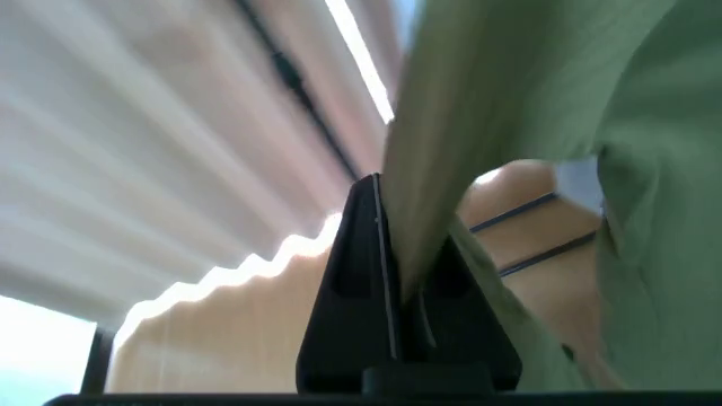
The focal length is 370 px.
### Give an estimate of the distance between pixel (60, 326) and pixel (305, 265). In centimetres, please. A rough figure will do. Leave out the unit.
92

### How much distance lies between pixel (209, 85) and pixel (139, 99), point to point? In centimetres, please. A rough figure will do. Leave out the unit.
14

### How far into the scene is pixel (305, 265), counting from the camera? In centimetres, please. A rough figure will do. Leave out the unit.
129

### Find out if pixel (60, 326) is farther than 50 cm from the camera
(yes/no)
yes

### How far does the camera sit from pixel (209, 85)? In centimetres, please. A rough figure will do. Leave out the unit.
76

